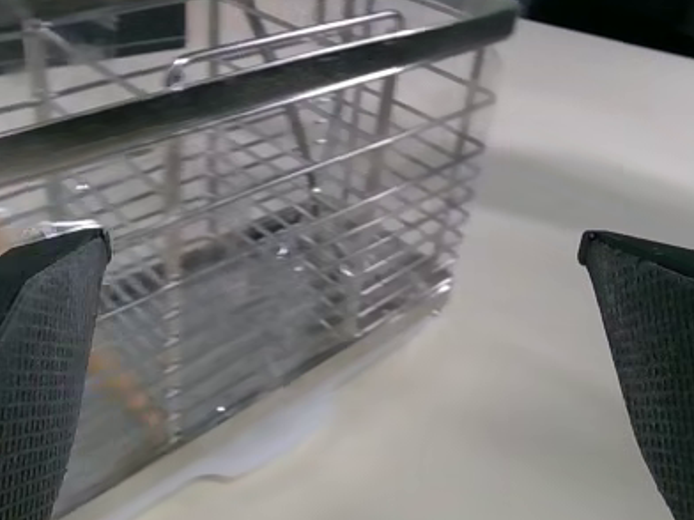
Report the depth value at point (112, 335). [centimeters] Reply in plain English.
Around 19.3cm.
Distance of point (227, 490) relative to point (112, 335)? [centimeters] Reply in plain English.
I get 7.0cm.
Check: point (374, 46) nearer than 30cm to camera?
Yes.
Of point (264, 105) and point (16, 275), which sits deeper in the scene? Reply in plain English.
Probably point (264, 105).
